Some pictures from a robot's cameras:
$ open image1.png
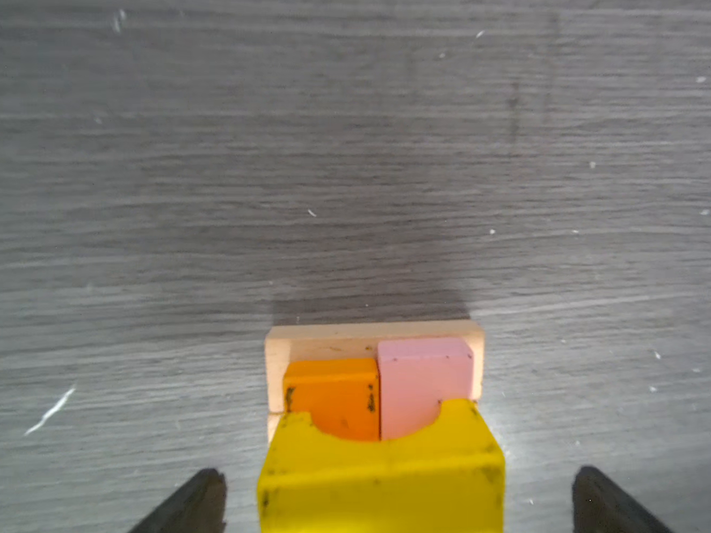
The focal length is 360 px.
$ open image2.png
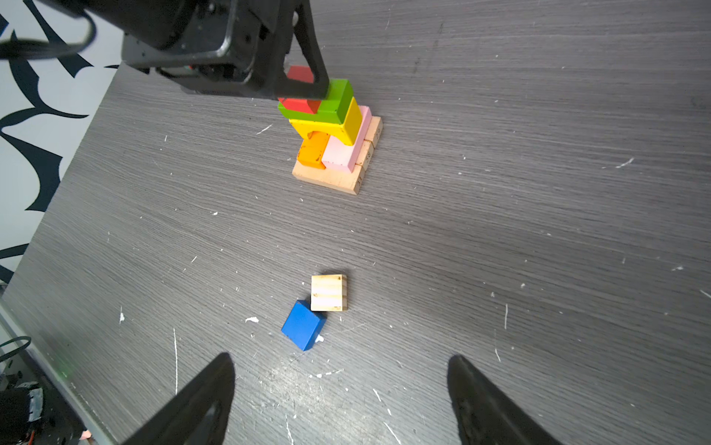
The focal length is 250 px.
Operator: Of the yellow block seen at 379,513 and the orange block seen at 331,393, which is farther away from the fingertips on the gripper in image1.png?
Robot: the orange block
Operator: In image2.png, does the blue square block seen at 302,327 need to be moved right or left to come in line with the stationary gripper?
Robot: right
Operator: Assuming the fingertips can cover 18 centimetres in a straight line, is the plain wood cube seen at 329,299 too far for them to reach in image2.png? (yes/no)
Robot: no
